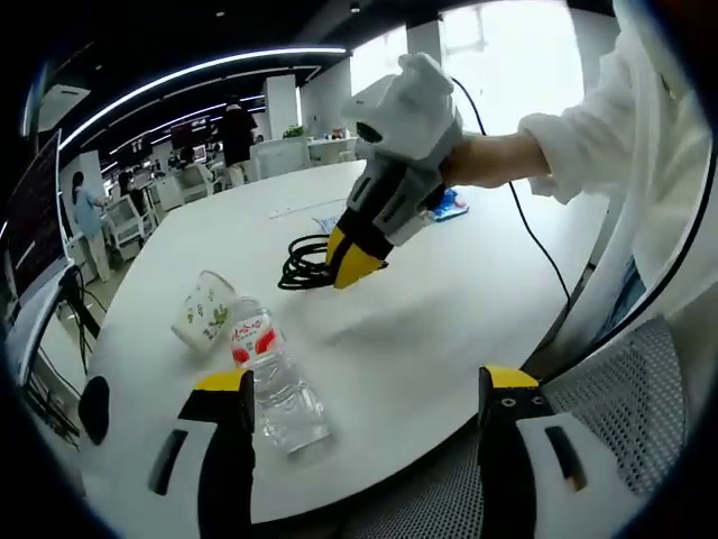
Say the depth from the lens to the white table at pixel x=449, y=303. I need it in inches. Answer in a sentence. Measured from the camera, the white table at pixel x=449, y=303 is 10.9 in away.
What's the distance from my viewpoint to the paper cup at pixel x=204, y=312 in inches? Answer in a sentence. The paper cup at pixel x=204, y=312 appears at a camera distance of 8.2 in.
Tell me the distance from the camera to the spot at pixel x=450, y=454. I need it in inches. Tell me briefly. The depth of the spot at pixel x=450, y=454 is 5.2 in.
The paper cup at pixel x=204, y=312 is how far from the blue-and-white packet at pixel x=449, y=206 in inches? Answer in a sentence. The blue-and-white packet at pixel x=449, y=206 and the paper cup at pixel x=204, y=312 sit about 21.0 in from each other.
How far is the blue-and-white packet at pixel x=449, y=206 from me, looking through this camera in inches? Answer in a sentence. The range from the camera to the blue-and-white packet at pixel x=449, y=206 is 21.0 in.
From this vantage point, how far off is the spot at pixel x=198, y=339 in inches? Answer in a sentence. In camera coordinates, the spot at pixel x=198, y=339 has a depth of 7.7 in.
